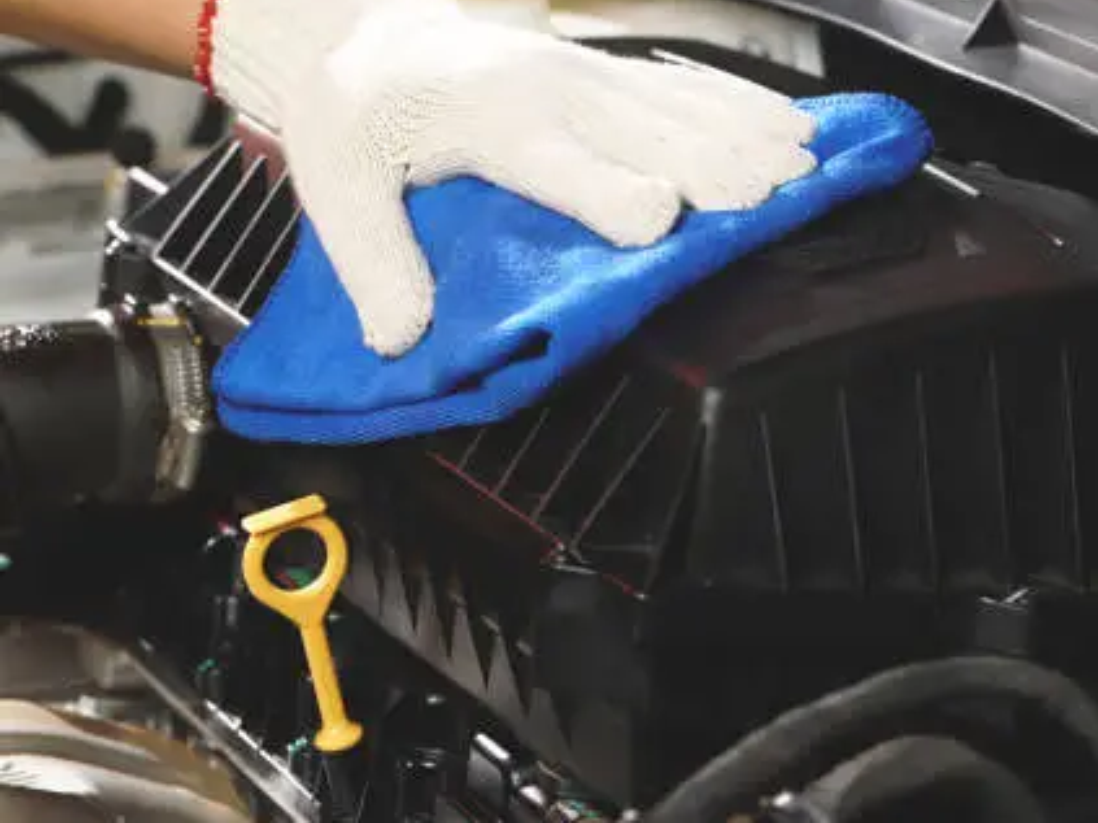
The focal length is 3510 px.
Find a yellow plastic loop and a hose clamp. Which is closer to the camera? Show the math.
Yellow plastic loop: pixel (307, 606), depth ≈ 113.0 cm
Hose clamp: pixel (180, 398), depth ≈ 125.4 cm
Depths: 113.0 < 125.4
Closer to the camera: yellow plastic loop
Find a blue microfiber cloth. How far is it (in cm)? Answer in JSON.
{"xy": [517, 297], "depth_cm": 108.4}
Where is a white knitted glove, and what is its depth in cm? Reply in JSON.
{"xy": [471, 118], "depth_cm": 111.9}
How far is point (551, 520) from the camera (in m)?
1.074
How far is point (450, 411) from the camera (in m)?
1.092
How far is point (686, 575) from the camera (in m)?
1.029
